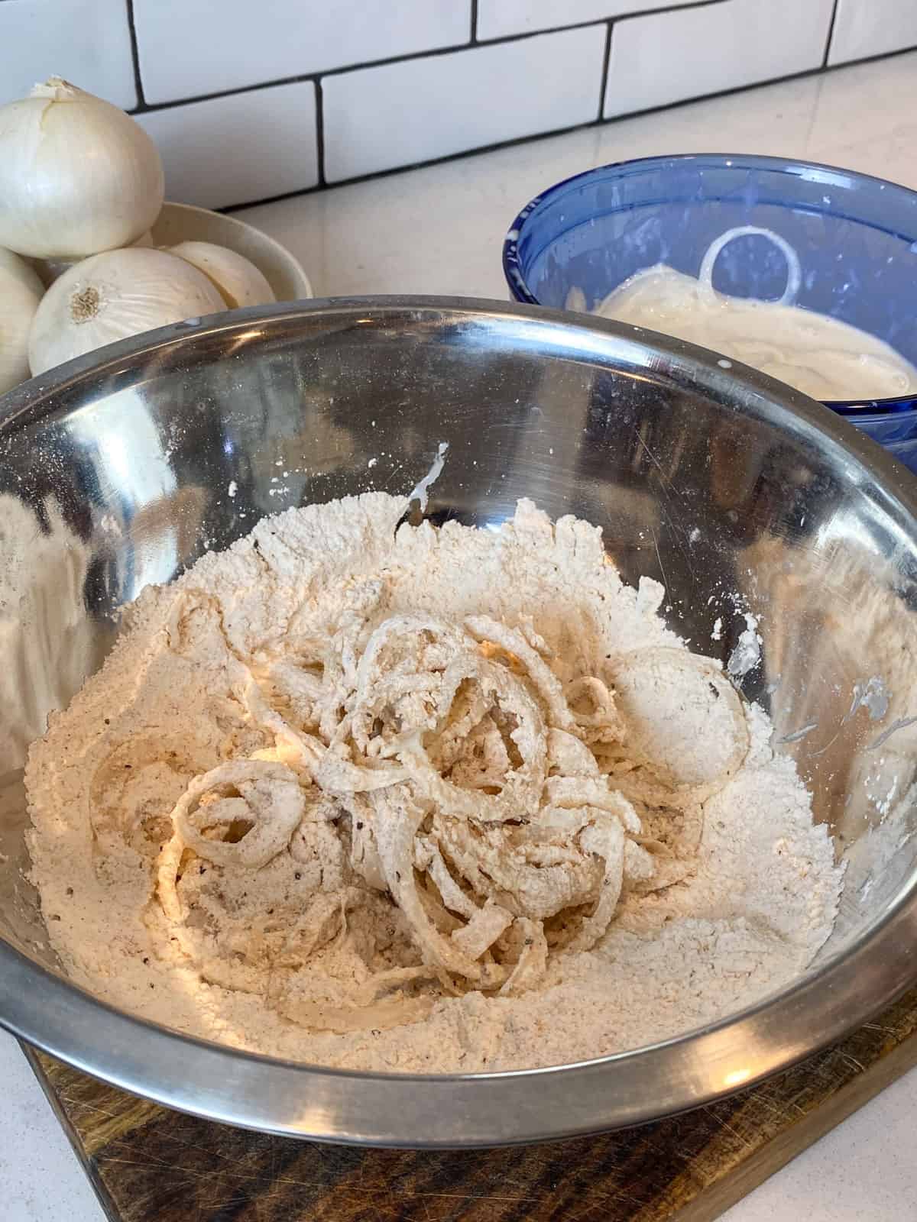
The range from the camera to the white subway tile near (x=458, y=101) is 124 cm.
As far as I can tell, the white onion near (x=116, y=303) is 92 cm from the camera.
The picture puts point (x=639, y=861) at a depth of 81 cm.
